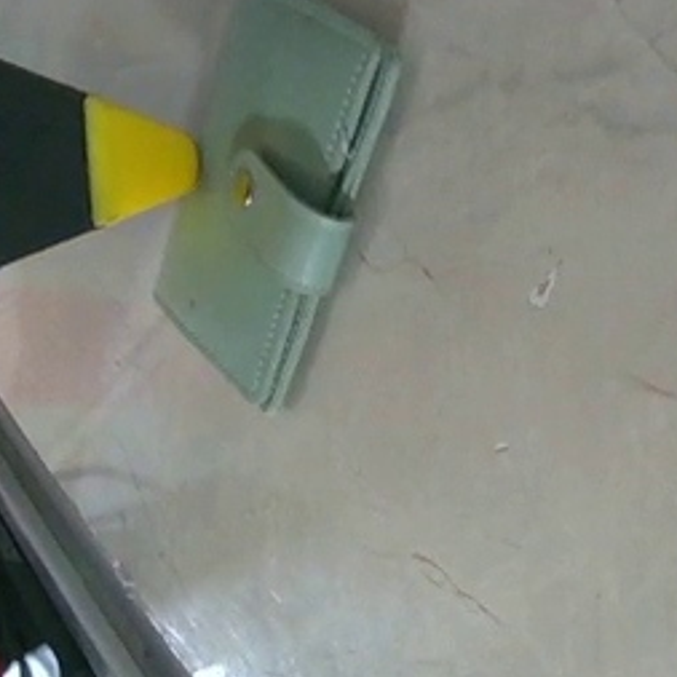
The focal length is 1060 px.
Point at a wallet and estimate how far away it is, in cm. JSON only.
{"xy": [303, 84], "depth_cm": 27.1}
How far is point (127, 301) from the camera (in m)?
0.378
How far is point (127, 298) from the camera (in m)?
0.378
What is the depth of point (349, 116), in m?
0.260
